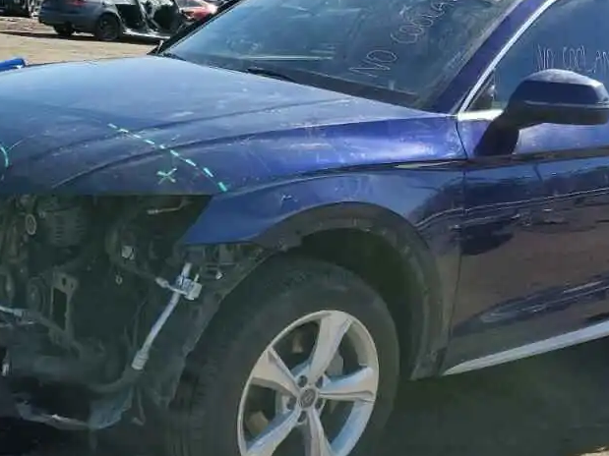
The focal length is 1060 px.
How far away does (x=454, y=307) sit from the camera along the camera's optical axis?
3862 mm

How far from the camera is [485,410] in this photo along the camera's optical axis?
4.76 m

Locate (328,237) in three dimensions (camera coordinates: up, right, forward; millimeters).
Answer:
(-33, 80, 3588)

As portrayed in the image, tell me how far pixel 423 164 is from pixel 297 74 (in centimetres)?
78

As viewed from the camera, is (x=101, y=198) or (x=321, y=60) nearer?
(x=101, y=198)

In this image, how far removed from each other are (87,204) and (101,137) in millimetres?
244

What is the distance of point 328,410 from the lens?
12.3 feet

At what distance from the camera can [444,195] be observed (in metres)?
3.72

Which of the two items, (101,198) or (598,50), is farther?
(598,50)

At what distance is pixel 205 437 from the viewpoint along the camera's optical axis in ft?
10.6

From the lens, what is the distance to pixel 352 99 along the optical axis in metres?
3.88

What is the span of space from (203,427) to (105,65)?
5.94ft

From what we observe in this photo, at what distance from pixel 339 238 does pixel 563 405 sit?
1.87 m

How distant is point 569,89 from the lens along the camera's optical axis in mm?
3730

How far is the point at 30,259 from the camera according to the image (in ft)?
11.5

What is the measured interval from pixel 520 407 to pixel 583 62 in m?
1.58

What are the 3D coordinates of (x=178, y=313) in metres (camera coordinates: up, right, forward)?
(-0.26, -0.38, 3.19)

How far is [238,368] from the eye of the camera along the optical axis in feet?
10.7

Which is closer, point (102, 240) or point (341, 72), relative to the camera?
point (102, 240)

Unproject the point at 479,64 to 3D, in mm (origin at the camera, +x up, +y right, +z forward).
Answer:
(614, 659, 4001)

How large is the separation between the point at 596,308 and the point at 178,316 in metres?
2.14
